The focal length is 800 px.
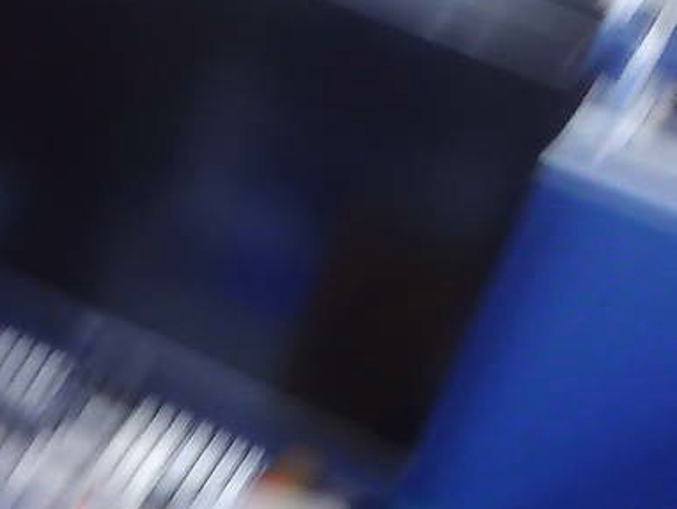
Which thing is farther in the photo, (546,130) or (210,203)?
(210,203)

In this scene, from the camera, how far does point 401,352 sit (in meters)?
0.636

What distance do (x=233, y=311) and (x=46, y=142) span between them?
0.204 metres

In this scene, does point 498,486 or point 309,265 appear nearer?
point 309,265

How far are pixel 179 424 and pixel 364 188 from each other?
1.292 ft

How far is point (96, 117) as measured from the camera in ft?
2.072

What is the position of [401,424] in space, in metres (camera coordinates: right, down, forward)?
(0.051, 0.139, 0.661)

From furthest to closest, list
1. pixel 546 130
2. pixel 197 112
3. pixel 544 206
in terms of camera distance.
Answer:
pixel 544 206 → pixel 197 112 → pixel 546 130

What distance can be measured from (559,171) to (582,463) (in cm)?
28.0

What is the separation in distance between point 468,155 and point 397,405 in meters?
0.216

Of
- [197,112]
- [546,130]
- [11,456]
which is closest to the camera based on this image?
[546,130]

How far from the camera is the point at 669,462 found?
2.406 ft

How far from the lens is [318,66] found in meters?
0.569

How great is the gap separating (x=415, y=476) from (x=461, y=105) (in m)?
0.414

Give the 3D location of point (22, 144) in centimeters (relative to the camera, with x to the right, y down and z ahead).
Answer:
(-25.9, -9.0, 65.9)

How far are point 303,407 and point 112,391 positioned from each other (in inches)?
10.45

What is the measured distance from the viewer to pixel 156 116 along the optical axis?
61.7 centimetres

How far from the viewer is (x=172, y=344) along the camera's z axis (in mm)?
692

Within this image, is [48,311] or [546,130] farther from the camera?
[48,311]

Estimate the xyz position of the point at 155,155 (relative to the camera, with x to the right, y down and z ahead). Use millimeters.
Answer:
(-144, -78, 630)

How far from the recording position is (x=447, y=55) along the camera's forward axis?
0.542m

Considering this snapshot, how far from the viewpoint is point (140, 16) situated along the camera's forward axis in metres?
0.590

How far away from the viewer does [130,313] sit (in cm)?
69.2
